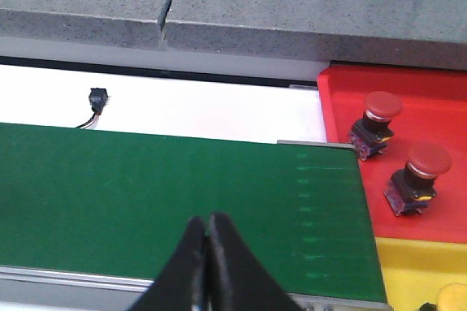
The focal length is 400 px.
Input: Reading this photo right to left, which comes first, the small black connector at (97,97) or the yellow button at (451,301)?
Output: the yellow button
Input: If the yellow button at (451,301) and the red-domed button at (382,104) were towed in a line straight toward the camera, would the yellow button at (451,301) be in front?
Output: yes
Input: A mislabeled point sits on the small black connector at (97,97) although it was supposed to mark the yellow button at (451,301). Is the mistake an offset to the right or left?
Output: left
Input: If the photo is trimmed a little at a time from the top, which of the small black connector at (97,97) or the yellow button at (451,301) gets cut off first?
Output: the small black connector
